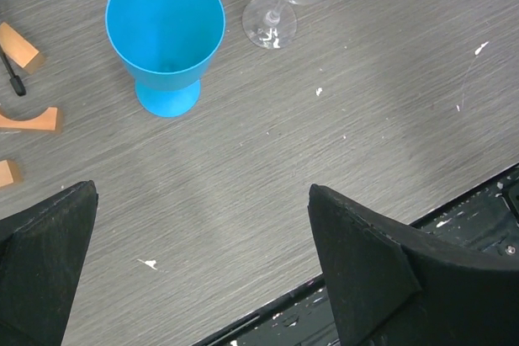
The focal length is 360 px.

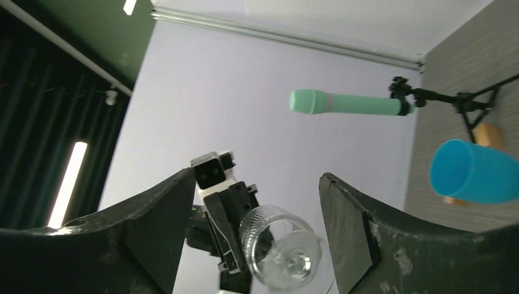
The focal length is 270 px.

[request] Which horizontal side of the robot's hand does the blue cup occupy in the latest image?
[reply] Right.
